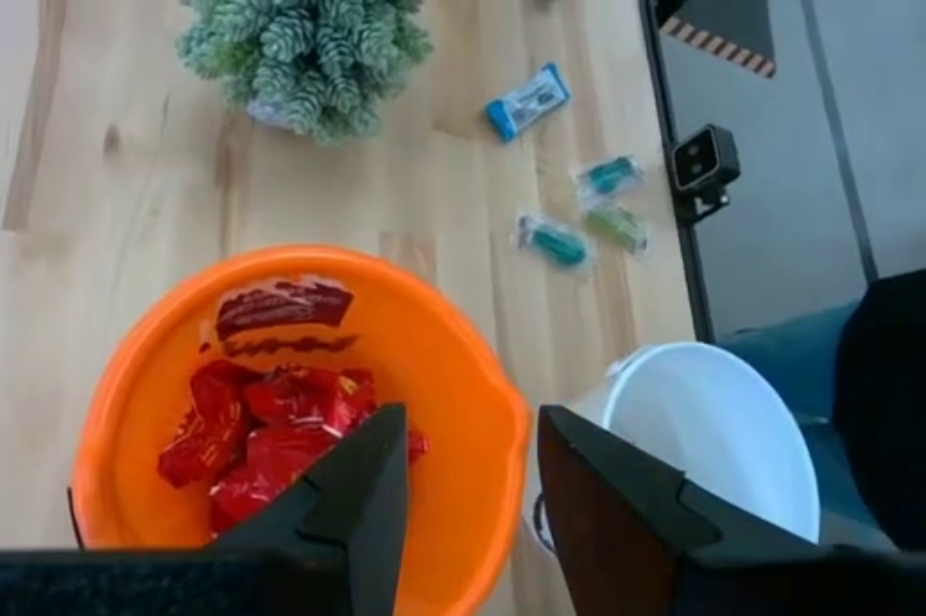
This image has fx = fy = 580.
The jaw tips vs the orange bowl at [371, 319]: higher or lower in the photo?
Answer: lower
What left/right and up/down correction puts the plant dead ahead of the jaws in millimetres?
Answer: left by 70 mm, up by 86 mm
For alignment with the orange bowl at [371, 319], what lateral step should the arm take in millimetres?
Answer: left by 35 mm
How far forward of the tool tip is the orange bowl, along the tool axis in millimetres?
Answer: 165 mm
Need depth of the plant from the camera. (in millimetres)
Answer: 310 mm
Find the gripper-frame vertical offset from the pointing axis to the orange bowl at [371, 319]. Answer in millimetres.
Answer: down by 36 mm
